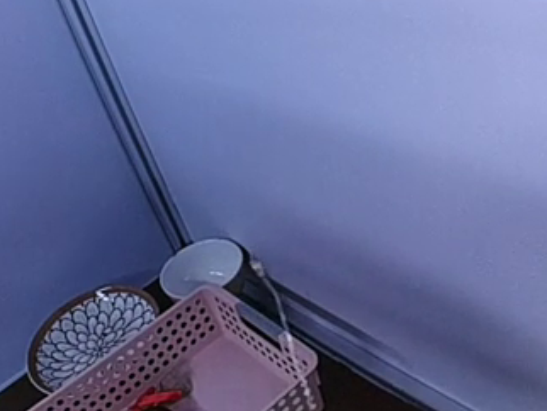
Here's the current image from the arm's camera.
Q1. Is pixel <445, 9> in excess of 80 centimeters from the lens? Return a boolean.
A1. False

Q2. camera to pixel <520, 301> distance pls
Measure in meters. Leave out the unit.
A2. 0.426

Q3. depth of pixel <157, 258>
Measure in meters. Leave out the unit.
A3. 0.936

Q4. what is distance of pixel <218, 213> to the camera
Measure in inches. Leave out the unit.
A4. 31.0

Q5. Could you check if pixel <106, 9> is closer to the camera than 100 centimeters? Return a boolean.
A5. True

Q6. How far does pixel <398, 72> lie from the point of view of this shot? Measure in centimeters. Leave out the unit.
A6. 39.1

